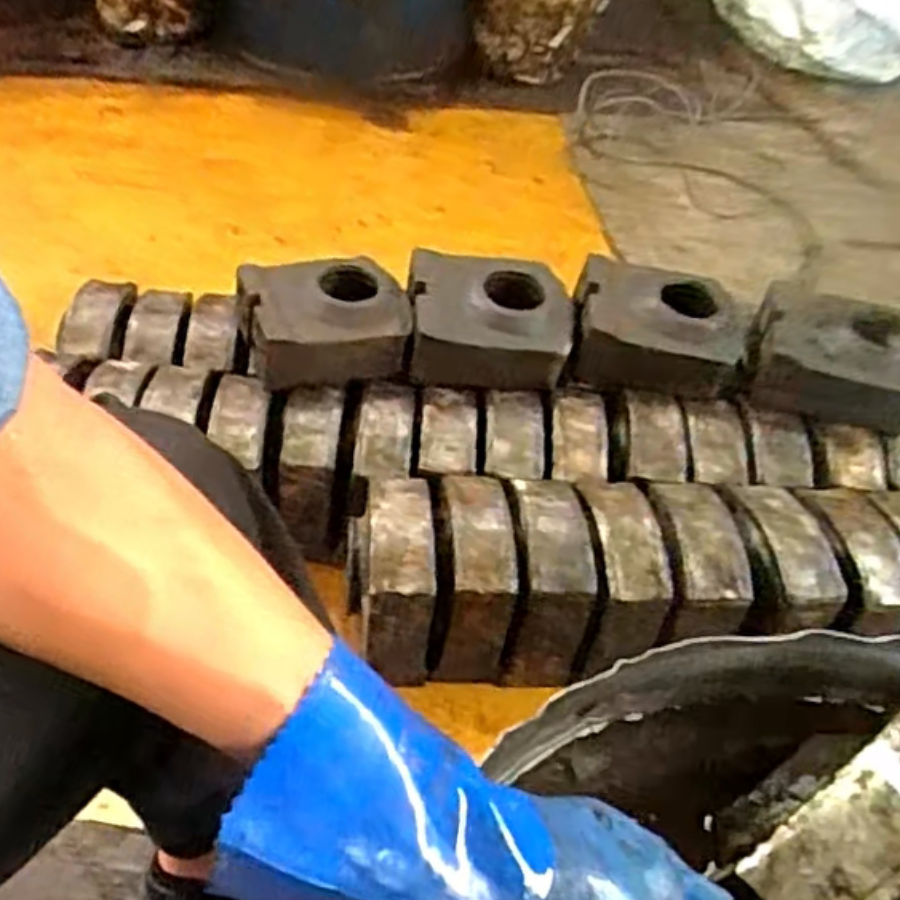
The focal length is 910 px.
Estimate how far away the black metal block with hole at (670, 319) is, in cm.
105.8
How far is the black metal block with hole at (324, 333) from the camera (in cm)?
107.4
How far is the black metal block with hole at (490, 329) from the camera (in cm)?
107.0
